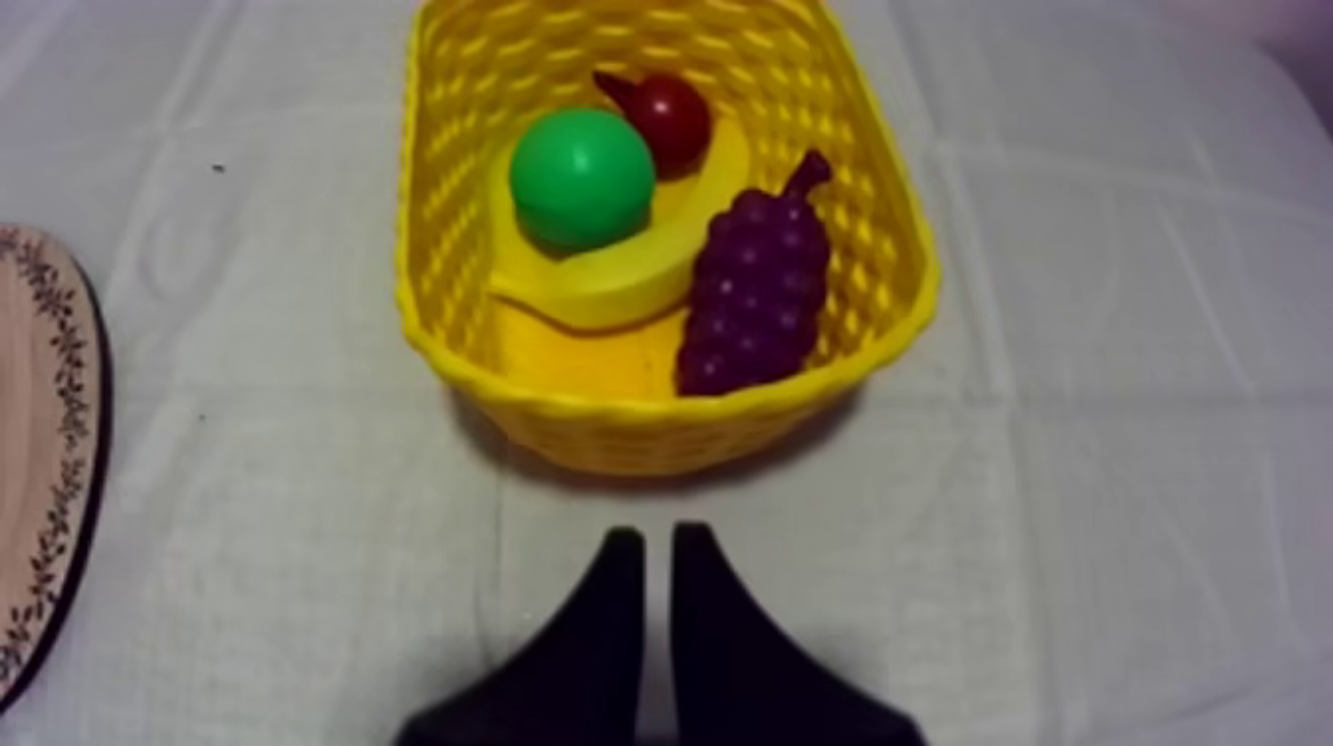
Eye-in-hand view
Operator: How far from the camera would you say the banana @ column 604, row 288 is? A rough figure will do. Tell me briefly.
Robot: The banana @ column 604, row 288 sits 31 centimeters from the camera.
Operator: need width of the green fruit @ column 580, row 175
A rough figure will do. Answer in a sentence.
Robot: To fit around the green fruit @ column 580, row 175, the fingers should spread 6 centimeters.
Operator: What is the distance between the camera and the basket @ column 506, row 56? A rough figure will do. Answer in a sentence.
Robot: The range from the camera to the basket @ column 506, row 56 is 33 centimeters.
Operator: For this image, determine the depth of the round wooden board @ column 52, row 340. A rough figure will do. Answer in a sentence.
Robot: Seen from the camera, the round wooden board @ column 52, row 340 lies at a depth of 29 centimeters.
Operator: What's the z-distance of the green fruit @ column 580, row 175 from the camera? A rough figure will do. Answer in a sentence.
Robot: From where the picture was taken, the green fruit @ column 580, row 175 is about 31 centimeters away.
